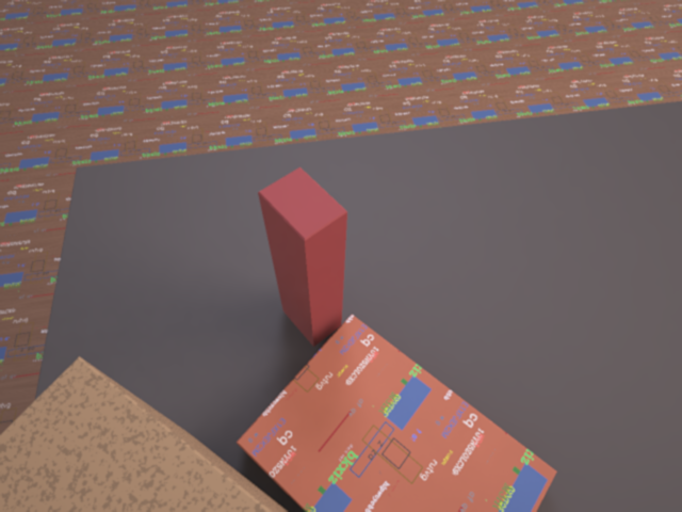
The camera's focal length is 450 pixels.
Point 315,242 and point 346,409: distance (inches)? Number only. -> 5.1
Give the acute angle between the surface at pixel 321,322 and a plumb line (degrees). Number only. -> 0
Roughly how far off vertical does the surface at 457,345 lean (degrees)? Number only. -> 90
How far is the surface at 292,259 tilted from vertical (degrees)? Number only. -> 0
